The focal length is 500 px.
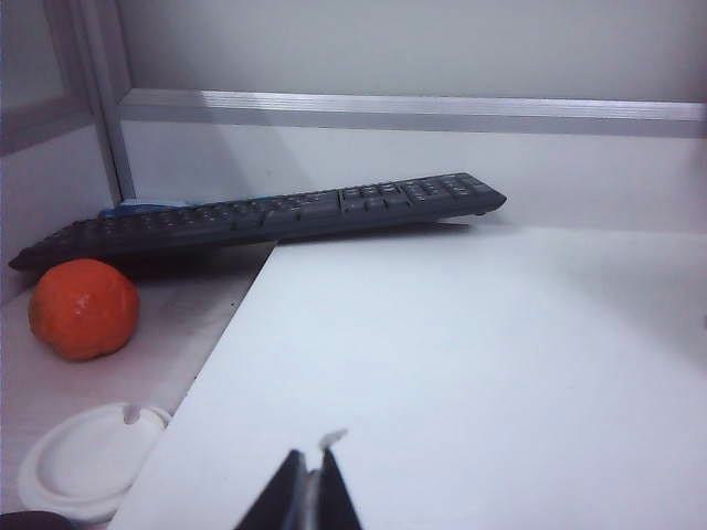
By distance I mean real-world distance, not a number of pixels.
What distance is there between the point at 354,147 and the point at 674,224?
365mm

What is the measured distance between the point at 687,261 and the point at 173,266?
18.44 inches

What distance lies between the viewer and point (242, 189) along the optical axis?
59.0cm

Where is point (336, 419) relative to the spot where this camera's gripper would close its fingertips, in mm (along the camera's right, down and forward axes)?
(-4, 41, 165)

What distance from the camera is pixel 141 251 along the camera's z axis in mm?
419

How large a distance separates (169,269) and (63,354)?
0.153 metres

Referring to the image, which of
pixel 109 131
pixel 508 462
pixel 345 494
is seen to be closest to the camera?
pixel 345 494

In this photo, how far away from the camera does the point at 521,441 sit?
249 mm

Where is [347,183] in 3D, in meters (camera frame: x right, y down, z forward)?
(-0.018, -0.095, 0.574)

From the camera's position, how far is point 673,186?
21.34 inches

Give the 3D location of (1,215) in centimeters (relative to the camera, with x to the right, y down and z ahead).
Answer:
(-30.4, -4.3, 42.3)

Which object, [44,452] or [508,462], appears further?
[44,452]

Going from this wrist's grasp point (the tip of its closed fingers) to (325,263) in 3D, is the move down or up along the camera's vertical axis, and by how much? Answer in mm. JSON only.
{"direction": "up", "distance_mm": 40}

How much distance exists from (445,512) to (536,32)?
48.2 centimetres

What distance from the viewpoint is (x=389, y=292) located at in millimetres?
382

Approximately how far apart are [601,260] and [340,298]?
9.24 inches

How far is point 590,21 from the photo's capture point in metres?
0.508

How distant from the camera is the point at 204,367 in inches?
11.63

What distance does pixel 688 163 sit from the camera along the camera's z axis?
1.740 feet

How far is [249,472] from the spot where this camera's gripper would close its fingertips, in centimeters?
15.2

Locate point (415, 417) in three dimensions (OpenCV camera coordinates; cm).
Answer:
(2.8, 7.9, 26.2)

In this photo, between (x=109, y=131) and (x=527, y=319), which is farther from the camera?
(x=109, y=131)

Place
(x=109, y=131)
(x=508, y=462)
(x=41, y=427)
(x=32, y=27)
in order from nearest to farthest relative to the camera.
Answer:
1. (x=508, y=462)
2. (x=41, y=427)
3. (x=32, y=27)
4. (x=109, y=131)

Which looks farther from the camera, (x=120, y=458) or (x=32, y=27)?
(x=32, y=27)

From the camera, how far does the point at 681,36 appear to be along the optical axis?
50.5 cm

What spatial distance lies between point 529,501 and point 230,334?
0.659ft

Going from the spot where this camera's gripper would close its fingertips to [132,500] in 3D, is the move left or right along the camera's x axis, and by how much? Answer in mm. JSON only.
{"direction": "left", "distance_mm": 89}
